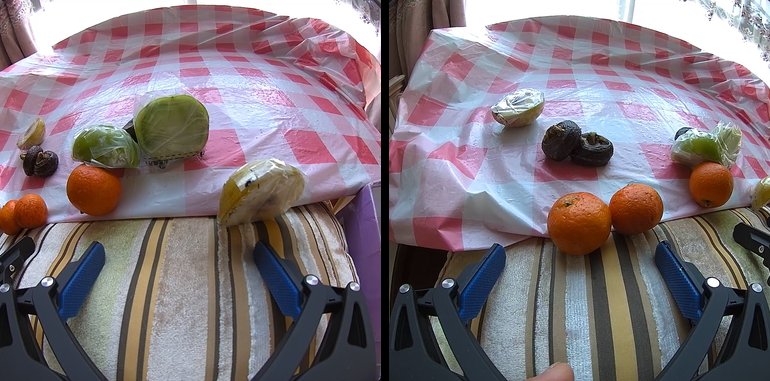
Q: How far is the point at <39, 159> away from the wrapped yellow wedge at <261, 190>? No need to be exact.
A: It's about 24 cm.
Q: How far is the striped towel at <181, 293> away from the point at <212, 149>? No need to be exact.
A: It's about 13 cm.
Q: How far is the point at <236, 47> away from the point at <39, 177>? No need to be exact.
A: It's about 60 cm.
